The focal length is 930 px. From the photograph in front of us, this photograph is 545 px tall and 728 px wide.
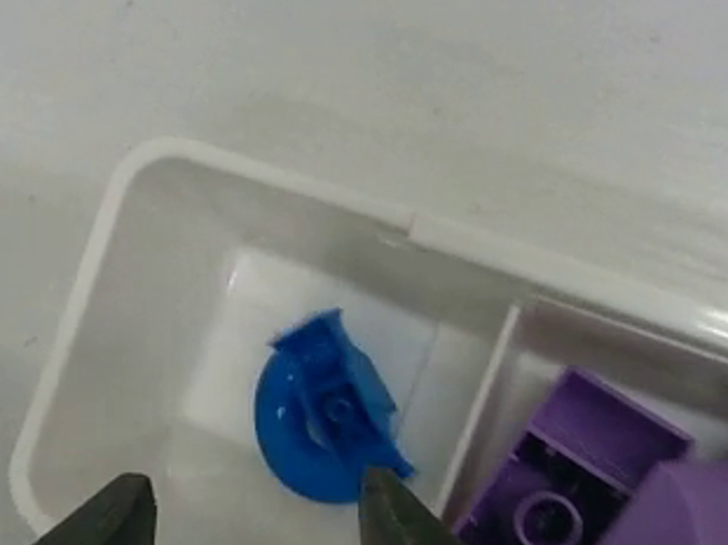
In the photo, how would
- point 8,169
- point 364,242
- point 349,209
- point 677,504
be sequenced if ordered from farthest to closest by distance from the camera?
point 8,169
point 364,242
point 349,209
point 677,504

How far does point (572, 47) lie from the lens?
0.838 feet

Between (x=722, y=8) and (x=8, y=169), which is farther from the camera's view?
(x=8, y=169)

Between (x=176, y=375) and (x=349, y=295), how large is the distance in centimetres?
5.4

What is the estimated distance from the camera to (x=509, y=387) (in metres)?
0.237

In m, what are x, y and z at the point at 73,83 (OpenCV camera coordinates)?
(-0.092, -0.060, 0.293)

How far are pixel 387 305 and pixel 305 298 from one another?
0.024 meters

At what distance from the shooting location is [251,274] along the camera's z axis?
0.265m

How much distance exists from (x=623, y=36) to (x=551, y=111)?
26 millimetres

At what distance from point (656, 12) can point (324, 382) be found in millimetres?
128

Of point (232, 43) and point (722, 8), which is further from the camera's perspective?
point (232, 43)

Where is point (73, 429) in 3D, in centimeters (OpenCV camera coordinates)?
(-7.2, 3.9, 22.1)

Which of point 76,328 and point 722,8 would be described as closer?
point 76,328

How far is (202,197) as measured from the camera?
0.766ft

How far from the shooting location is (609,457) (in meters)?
0.193

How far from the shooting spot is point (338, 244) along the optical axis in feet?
0.784

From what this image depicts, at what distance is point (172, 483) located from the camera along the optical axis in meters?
0.261

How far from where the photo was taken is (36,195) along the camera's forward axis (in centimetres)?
29.0

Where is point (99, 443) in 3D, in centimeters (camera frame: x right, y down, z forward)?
(-6.8, 4.4, 23.2)

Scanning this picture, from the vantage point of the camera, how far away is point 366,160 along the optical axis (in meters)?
0.264

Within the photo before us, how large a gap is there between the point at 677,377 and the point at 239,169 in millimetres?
115

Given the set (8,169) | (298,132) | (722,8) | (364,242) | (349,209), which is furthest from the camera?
(8,169)

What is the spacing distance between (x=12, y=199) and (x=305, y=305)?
10.6 centimetres
